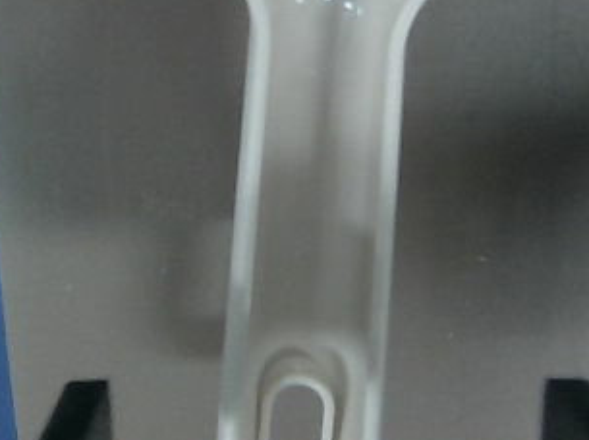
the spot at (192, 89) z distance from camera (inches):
9.5
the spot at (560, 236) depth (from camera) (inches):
10.0
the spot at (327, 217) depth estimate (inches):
6.6
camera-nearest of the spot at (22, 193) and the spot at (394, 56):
spot at (394, 56)
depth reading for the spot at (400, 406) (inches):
10.4
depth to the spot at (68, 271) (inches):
9.9
